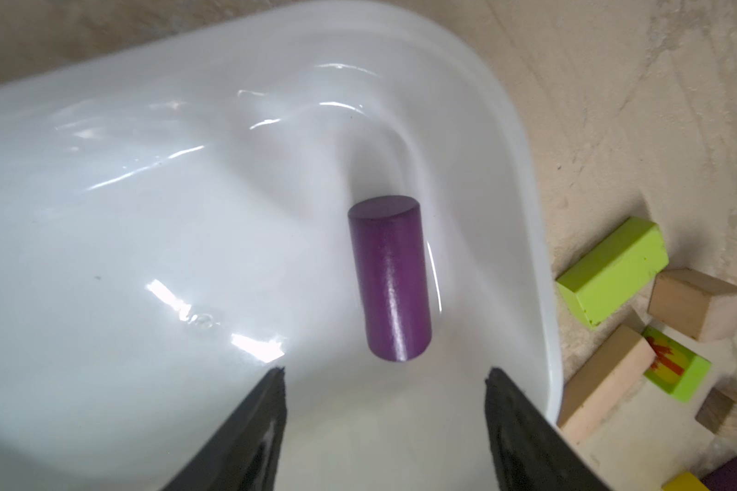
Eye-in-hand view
fingertip offset to the storage bin located at <152, 226>: 9.1cm left; 2.8cm up; 4.1cm forward
